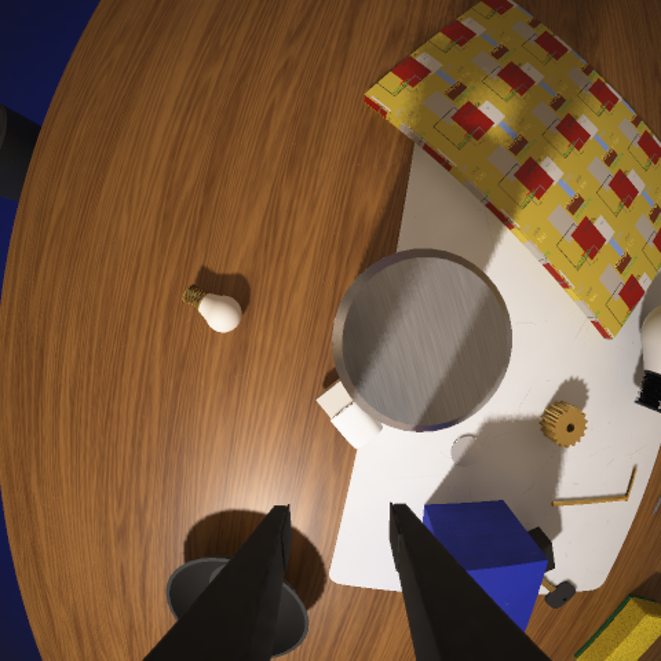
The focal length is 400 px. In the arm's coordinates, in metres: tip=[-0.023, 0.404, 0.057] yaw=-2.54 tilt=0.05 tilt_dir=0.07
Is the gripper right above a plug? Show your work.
Plug: at (349, 415)
Going straight down, the gripper lands at: (345, 431)
Offset right in the picture ≈ 0.002 m
Offset up in the picture ≈ 0.011 m
Picture right, in the arm's axes = (cos(yaw), sin(yaw)) = (cos(-2.54), sin(-2.54)) = (-0.824, -0.566)
Picture up, in the arm's axes = (-sin(yaw), cos(yaw)) = (0.566, -0.824)
Move = offset right × picture right + offset up × picture up = 0.002 × (-0.824, -0.566) + 0.011 × (0.566, -0.824) = (0.005, -0.010) m
New position = tip + move = (-0.023, 0.404) + (0.005, -0.010) = (-0.018, 0.394) m
Length of the move = √(0.005² + (-0.010)²) = 0.011 m
Lined up (within 0.02 m)? 0.011 < 0.02, so yes
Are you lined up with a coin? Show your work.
Coin: at (466, 450)
Going straight down, the gripper lands at: (345, 431)
Offset right in the picture ≈ 0.084 m
Offset up in the picture ≈ -0.024 m
Picture right, in the arm's axes = (cos(yaw), sin(yaw)) = (cos(-2.54), sin(-2.54)) = (-0.824, -0.566)
Picture up, in the arm's axes = (-sin(yaw), cos(yaw)) = (0.566, -0.824)
Move = offset right × picture right + offset up × picture up = 0.084 × (-0.824, -0.566) + (-0.024) × (0.566, -0.824) = (-0.083, -0.028) m
New position = tip + move = (-0.023, 0.404) + (-0.083, -0.028) = (-0.106, 0.376) m
Length of the move = √((-0.083)² + (-0.028)²) = 0.088 m
Lined up (within 0.02 m)? 0.088 ≥ 0.02, so no
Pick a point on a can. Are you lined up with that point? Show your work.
Can: at (422, 340)
Going straight down, the gripper lands at: (345, 431)
Offset right in the picture ≈ 0.031 m
Offset up in the picture ≈ 0.065 m
Picture right, in the arm's axes = (cos(yaw), sin(yaw)) = (cos(-2.54), sin(-2.54)) = (-0.824, -0.566)
Picture up, in the arm's axes = (-sin(yaw), cos(yaw)) = (0.566, -0.824)
Move = offset right × picture right + offset up × picture up = 0.031 × (-0.824, -0.566) + 0.065 × (0.566, -0.824) = (0.011, -0.071) m
New position = tip + move = (-0.023, 0.404) + (0.011, -0.071) = (-0.012, 0.333) m
Length of the move = √(0.011² + (-0.071)²) = 0.072 m
Lined up (within 0.02 m)? 0.072 ≥ 0.02, so no
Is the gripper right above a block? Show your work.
Block: at (492, 551)
Going straight down, the gripper lands at: (345, 431)
Offset right in the picture ≈ 0.088 m
Offset up in the picture ≈ -0.066 m
Picture right, in the arm's axes = (cos(yaw), sin(yaw)) = (cos(-2.54), sin(-2.54)) = (-0.824, -0.566)
Picture up, in the arm's axes = (-sin(yaw), cos(yaw)) = (0.566, -0.824)
Move = offset right × picture right + offset up × picture up = 0.088 × (-0.824, -0.566) + (-0.066) × (0.566, -0.824) = (-0.110, 0.005) m
New position = tip + move = (-0.023, 0.404) + (-0.110, 0.005) = (-0.133, 0.409) m
Length of the move = √((-0.110)² + 0.005²) = 0.110 m
Lined up (within 0.02 m)? 0.110 ≥ 0.02, so no
